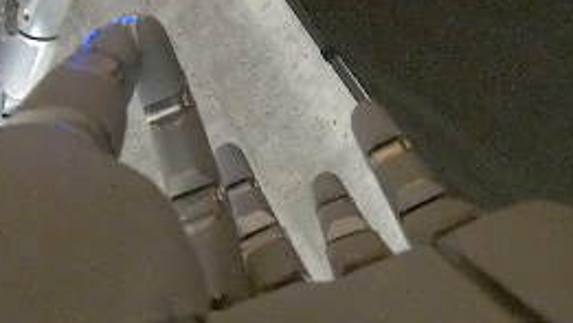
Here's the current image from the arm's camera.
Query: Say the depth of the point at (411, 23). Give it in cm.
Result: roughly 72.9 cm
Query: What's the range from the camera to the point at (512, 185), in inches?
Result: roughly 30.8 in
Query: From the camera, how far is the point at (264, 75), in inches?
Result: roughly 38.5 in
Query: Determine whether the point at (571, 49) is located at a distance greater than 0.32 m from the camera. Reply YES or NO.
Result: YES
